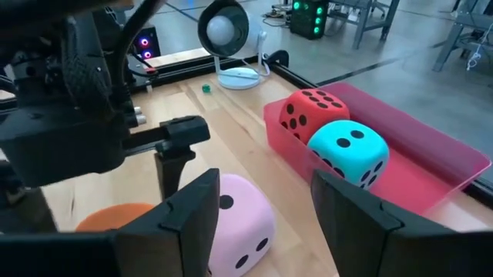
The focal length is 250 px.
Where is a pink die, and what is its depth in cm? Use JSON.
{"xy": [245, 229], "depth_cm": 22.5}
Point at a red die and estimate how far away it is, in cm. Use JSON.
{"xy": [313, 108], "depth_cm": 34.2}
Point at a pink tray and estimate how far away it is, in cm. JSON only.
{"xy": [435, 165], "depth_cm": 36.8}
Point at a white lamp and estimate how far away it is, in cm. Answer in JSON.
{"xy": [232, 35], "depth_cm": 51.2}
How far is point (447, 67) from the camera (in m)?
2.672
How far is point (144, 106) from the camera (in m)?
0.531
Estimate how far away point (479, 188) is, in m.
0.325
